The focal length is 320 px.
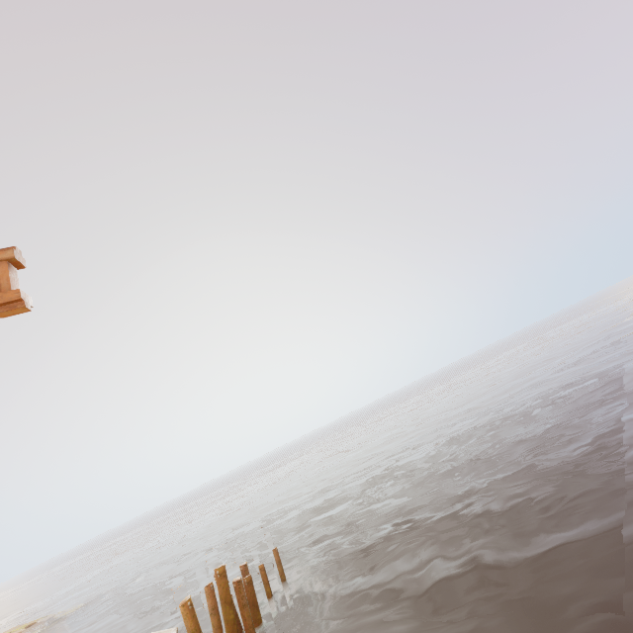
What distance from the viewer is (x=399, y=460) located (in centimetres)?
2517

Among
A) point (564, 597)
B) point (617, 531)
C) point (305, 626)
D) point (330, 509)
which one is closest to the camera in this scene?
point (564, 597)

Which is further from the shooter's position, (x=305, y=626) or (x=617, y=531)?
(x=305, y=626)

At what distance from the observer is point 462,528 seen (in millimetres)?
10656

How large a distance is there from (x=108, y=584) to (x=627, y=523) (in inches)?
1797

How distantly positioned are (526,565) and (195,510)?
3426 inches

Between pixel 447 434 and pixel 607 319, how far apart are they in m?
48.7

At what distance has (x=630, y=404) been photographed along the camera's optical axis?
1418 centimetres

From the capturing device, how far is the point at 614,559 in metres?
6.62

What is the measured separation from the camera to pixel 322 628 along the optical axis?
8984 mm

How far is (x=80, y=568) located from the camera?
236 ft

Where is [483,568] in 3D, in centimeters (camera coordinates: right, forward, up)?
(435, 827, -657)

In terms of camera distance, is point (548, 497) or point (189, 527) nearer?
point (548, 497)

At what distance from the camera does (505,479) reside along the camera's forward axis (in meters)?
12.8

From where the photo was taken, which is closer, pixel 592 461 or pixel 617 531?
pixel 617 531

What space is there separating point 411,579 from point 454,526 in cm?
270

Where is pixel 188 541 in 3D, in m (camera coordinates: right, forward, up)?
(-14.45, 35.72, -25.39)

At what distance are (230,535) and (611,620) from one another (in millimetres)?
29158

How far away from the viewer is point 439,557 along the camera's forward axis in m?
9.66

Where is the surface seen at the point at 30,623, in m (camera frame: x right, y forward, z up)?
(-21.84, 24.14, -23.42)

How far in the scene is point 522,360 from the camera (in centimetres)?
5528

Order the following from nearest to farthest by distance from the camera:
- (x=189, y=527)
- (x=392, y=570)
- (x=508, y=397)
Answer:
(x=392, y=570)
(x=508, y=397)
(x=189, y=527)

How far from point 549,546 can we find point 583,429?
8.46m
